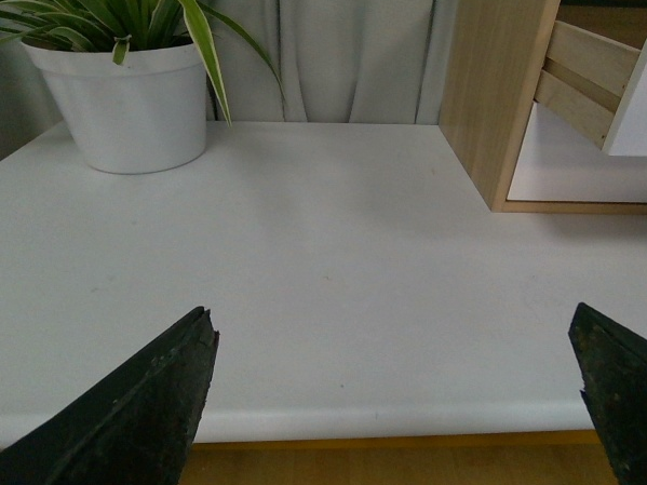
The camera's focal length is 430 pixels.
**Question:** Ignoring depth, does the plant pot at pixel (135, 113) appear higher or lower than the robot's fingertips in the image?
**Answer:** Higher.

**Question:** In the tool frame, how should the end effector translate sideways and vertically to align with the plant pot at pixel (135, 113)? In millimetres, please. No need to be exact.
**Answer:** 228 mm to the left; 43 mm down.

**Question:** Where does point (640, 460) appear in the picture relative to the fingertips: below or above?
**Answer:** Below.

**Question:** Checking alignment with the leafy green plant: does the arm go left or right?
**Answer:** Left.

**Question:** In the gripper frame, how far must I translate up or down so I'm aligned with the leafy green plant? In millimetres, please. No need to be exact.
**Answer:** 49 mm up.

